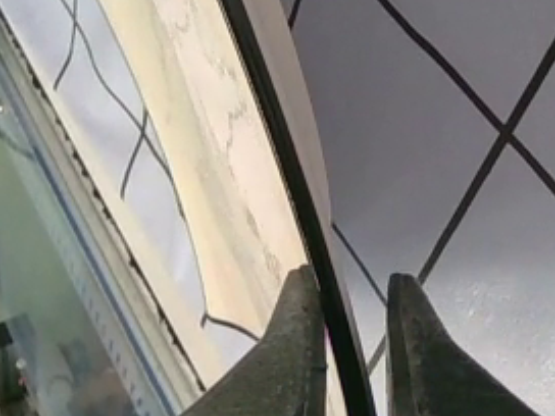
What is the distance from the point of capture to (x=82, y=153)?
480 millimetres

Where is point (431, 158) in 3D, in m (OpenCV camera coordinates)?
(0.040, -0.013, 0.203)

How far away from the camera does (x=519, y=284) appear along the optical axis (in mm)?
188

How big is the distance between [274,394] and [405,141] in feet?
0.43

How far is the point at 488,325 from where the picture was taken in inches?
7.98

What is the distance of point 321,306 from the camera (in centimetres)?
12.3

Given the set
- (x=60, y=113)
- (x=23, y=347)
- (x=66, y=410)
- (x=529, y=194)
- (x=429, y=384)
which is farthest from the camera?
(x=23, y=347)

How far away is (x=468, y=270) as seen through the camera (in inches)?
8.02

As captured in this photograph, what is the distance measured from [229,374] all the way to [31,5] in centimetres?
41.9

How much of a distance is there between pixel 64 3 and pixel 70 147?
0.11 metres

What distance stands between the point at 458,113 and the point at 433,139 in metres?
0.01

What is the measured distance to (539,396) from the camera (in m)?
0.19

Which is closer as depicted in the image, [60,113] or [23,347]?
[60,113]

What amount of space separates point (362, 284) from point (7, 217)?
1.830 feet

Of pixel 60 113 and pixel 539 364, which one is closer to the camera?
pixel 539 364

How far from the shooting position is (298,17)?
0.24m

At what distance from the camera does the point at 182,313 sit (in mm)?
413

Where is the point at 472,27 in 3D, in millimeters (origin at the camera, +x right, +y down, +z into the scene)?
(44, -41, 177)

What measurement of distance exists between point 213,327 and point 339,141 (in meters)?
0.16

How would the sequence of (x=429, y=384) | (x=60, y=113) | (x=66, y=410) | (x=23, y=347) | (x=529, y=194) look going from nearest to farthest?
(x=429, y=384) < (x=529, y=194) < (x=60, y=113) < (x=66, y=410) < (x=23, y=347)

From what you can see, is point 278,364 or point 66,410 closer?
point 278,364

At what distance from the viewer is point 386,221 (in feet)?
0.75

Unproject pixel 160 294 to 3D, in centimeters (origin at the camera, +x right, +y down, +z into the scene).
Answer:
(-6.1, 4.6, 43.8)
